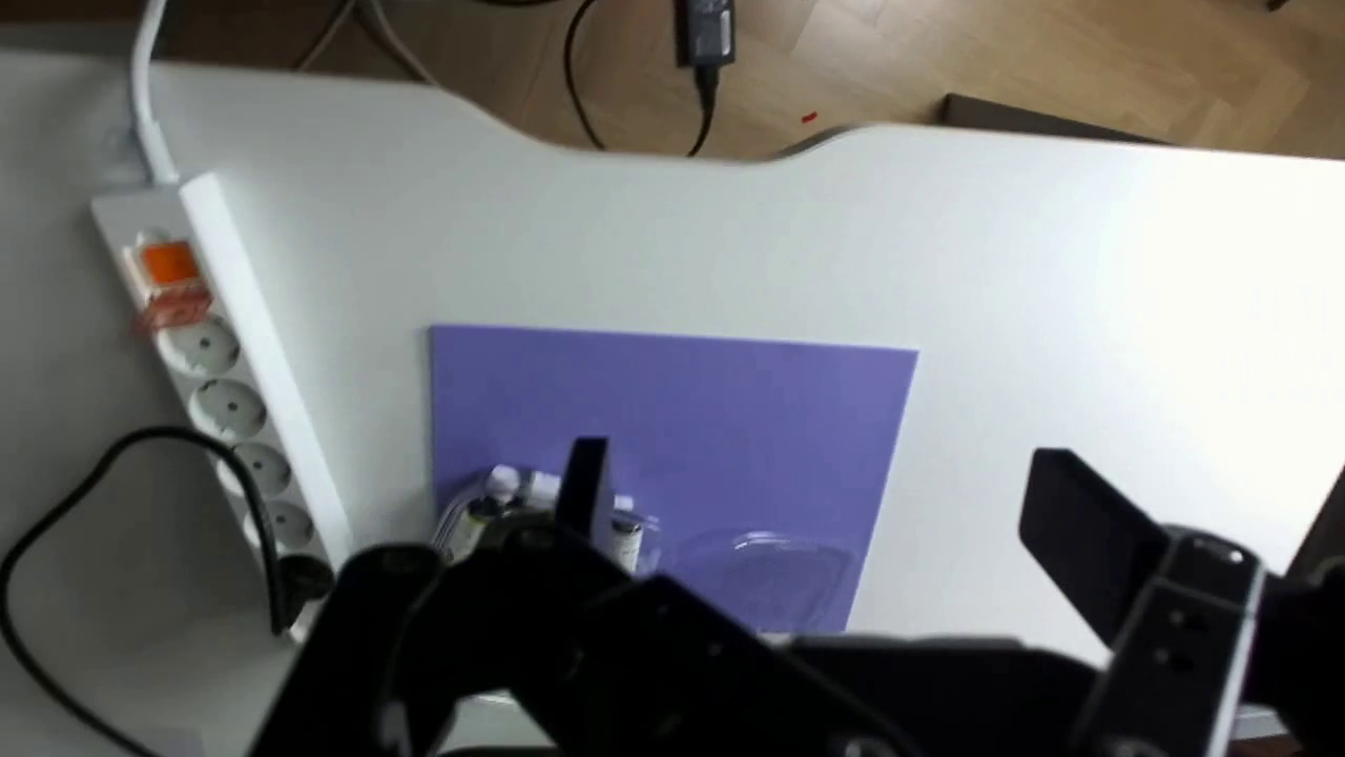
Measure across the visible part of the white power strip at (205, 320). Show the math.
True size ~ 22.7 cm
Opposite edges: (153, 189), (297, 552)
Size in pixels = sqrt((297 - 153)**2 + (552 - 189)**2) = 391 px
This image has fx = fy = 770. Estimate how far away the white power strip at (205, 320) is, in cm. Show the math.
Distance = focal length * true size / size in pixels = 770 * 22.7 / 391 = 44.7 cm
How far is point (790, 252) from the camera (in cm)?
48.6
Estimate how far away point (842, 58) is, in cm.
115.6
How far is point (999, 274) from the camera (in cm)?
51.5
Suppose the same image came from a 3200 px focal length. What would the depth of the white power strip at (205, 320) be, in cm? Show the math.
Distance = focal length * true size / size in pixels = 3200 * 22.7 / 391 = 185.8 cm
